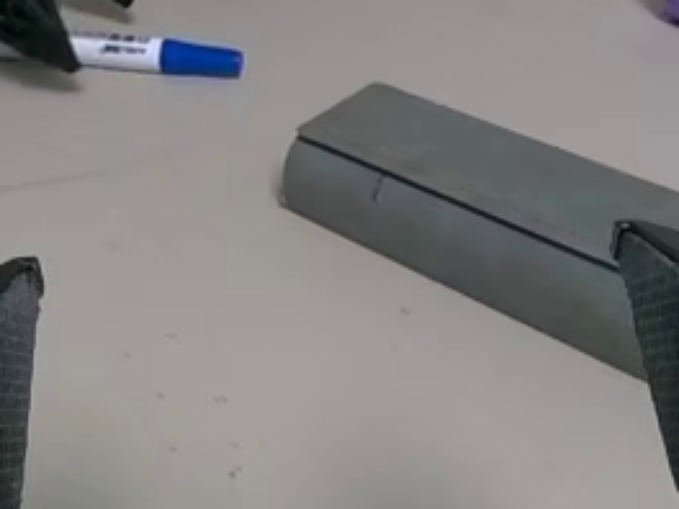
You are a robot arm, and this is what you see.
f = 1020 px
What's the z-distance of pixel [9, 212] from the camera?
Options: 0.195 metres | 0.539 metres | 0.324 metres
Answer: 0.324 metres
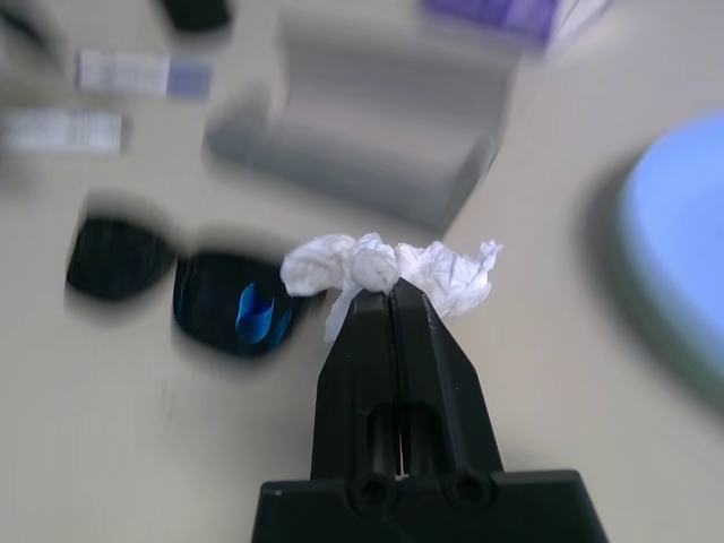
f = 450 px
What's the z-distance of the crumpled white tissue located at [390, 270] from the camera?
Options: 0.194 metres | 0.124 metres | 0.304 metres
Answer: 0.124 metres
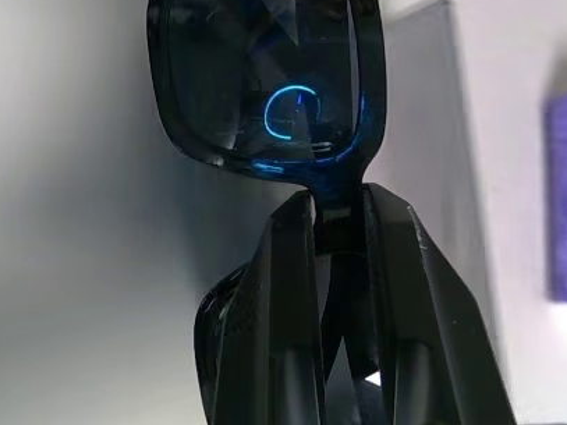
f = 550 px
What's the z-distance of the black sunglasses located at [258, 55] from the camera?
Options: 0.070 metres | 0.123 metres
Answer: 0.123 metres
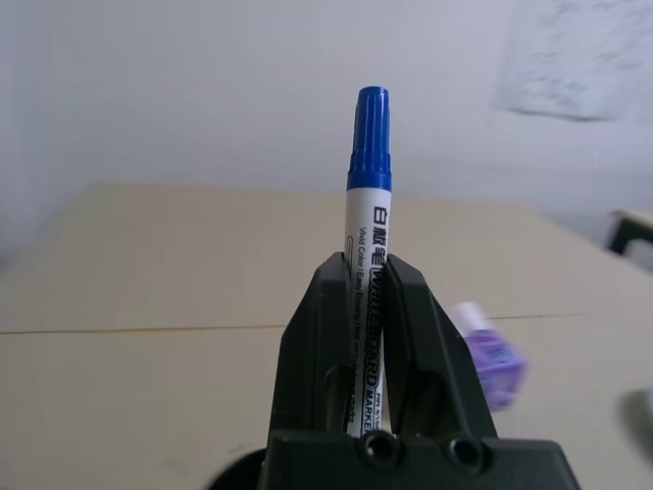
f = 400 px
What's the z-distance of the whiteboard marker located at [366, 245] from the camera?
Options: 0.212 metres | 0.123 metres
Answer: 0.123 metres
